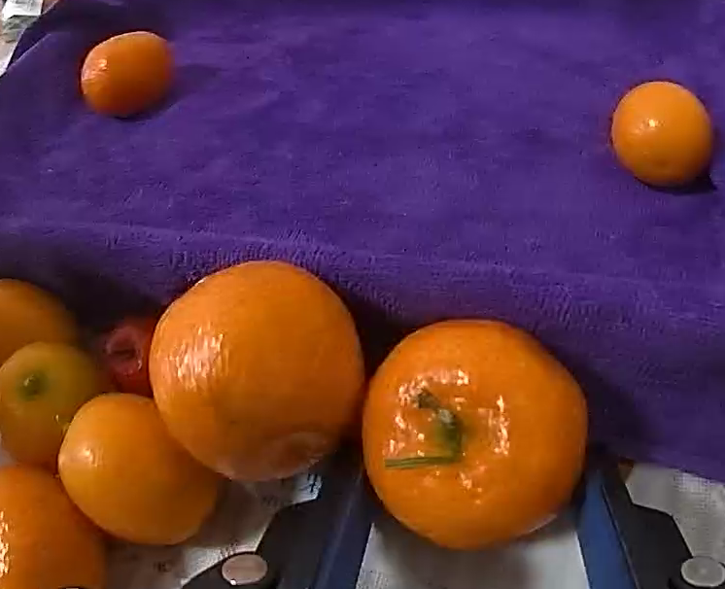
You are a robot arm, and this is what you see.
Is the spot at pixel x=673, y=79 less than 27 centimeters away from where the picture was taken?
yes
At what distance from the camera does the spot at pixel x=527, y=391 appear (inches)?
around 3.9 inches
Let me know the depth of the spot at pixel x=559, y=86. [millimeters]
around 212 millimeters
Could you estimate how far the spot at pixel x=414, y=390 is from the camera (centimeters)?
around 10.3 centimeters
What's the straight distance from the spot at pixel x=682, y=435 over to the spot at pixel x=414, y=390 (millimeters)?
around 59 millimeters
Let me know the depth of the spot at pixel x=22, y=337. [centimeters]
around 14.6 centimeters
